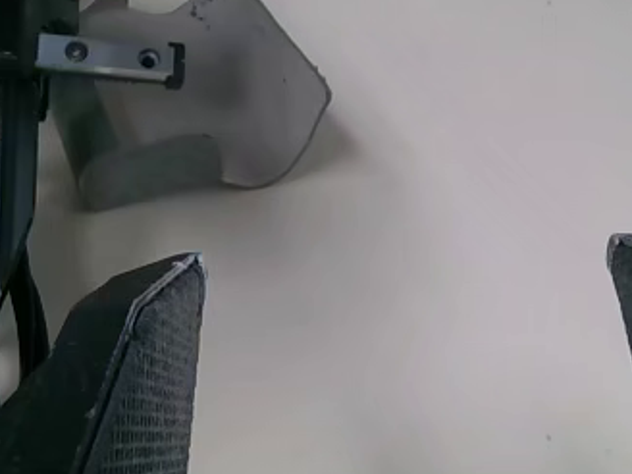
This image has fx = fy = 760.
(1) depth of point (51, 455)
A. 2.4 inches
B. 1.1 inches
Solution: A
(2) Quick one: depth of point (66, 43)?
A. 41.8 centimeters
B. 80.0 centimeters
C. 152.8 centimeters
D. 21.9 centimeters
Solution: D
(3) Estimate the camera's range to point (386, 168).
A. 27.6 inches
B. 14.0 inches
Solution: B
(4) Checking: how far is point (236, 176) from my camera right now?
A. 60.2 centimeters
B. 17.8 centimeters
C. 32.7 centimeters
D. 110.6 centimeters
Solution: C
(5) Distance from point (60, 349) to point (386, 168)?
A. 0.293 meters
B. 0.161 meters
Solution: A
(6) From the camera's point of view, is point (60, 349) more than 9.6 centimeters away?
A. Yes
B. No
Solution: B
